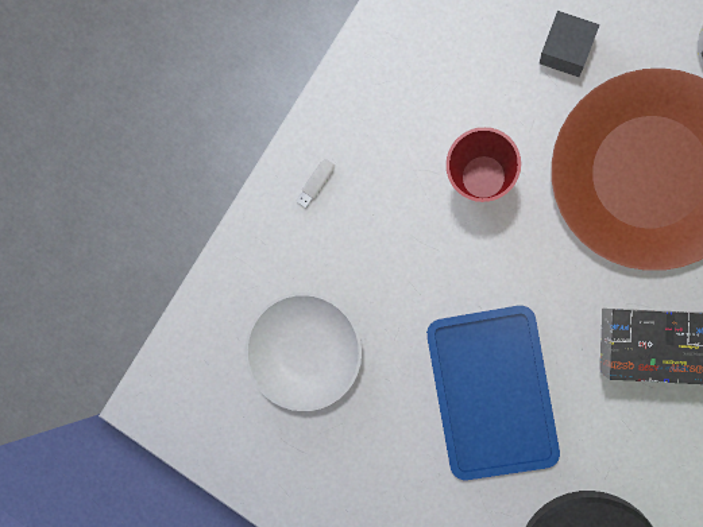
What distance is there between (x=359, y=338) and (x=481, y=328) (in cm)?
11.9

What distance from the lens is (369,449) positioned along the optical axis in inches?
34.18

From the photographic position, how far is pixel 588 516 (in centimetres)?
80.1

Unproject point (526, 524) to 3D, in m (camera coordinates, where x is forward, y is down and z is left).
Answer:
(0.837, 0.251, -0.169)

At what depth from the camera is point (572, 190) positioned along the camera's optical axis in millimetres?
832

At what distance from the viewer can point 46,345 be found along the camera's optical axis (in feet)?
5.507

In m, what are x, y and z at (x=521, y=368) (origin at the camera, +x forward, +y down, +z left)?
(0.845, 0.102, -0.164)

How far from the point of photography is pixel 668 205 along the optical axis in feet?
2.719

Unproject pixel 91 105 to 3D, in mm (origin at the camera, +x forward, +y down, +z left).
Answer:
(1680, -296, 489)

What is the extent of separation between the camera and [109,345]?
1.660 meters

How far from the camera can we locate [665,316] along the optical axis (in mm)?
761

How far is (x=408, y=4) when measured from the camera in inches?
34.51

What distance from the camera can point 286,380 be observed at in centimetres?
87.6
